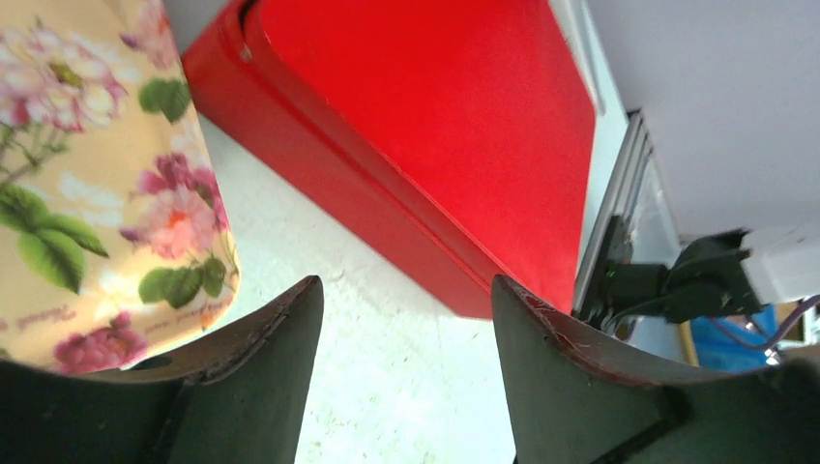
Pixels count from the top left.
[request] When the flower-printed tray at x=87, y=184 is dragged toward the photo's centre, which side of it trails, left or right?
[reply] Left
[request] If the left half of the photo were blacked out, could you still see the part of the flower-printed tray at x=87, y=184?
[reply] No
